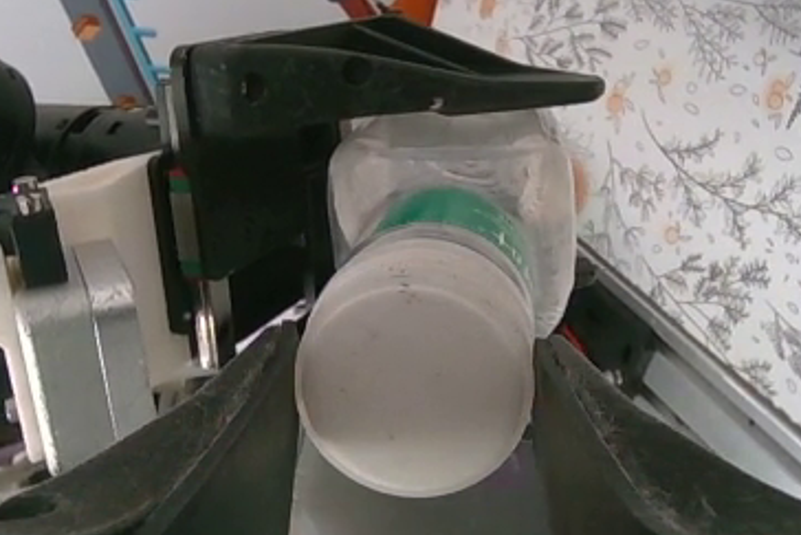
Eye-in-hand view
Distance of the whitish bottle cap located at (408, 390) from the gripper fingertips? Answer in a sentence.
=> Measured at the fingertips, my distance to the whitish bottle cap located at (408, 390) is 0.5 in.
